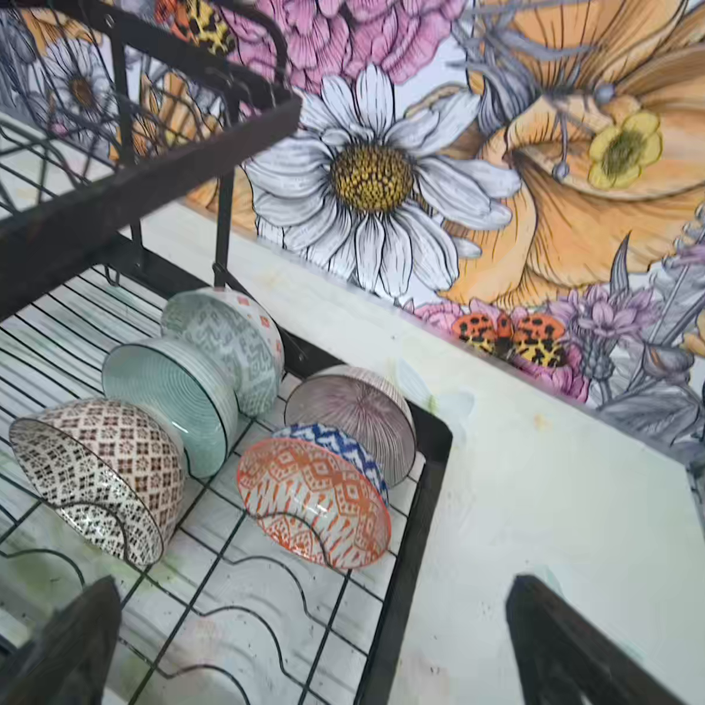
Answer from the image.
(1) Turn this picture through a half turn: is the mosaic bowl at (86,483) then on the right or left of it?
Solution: right
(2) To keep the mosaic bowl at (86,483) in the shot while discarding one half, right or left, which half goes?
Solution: right
